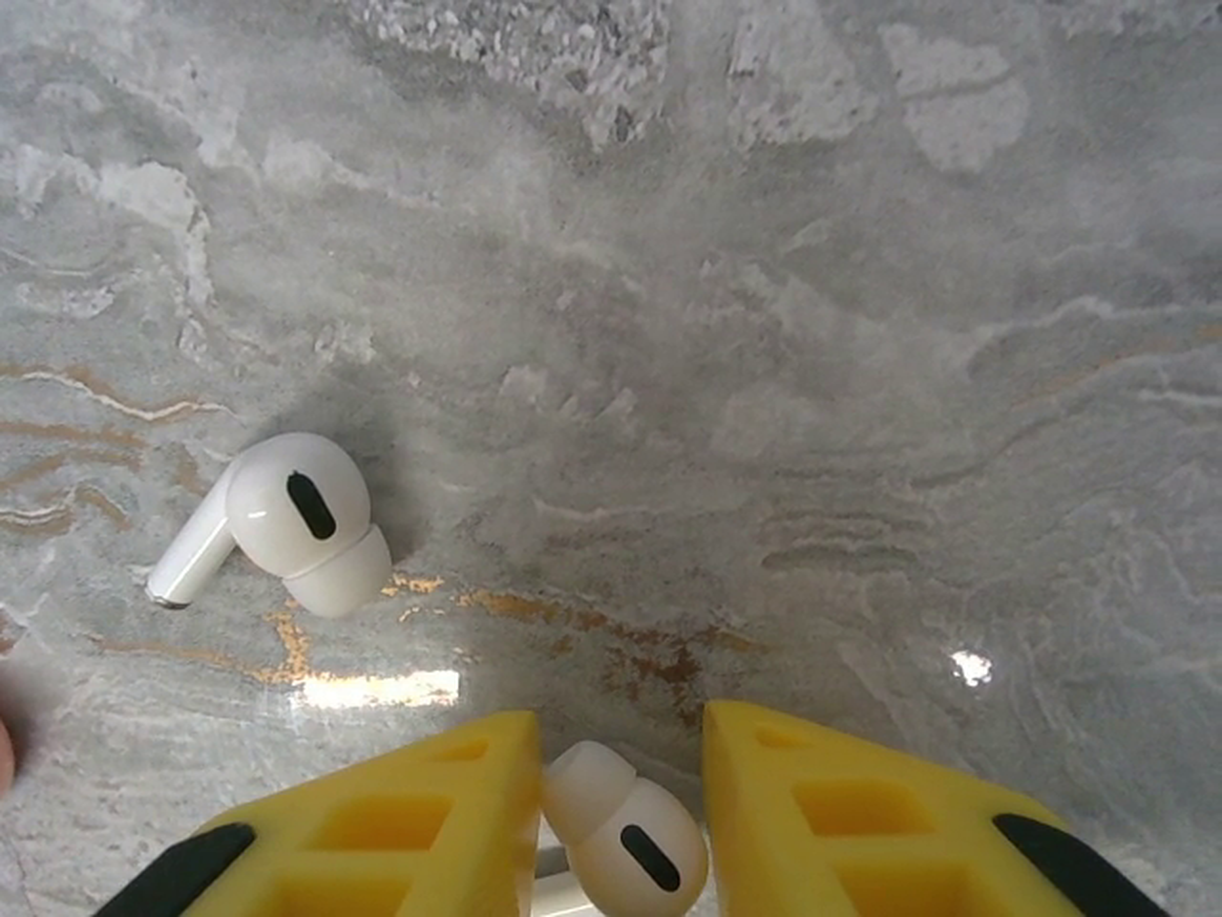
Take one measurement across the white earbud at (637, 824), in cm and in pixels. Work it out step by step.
True span: about 1.4 cm
Edges: (571, 866), (676, 800)
Apparent span = sqrt((676 - 571)^2 + (866 - 800)^2) = 124 px
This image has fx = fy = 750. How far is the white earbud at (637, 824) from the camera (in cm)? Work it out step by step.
Distance from the camera = focal length * true span / apparent span = 750 * 1.4 / 124 = 8.5 cm
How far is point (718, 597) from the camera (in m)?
0.09
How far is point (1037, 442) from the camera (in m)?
0.08
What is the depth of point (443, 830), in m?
0.06
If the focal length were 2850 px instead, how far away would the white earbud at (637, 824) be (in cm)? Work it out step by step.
Distance from the camera = focal length * true span / apparent span = 2850 * 1.4 / 124 = 32.2 cm
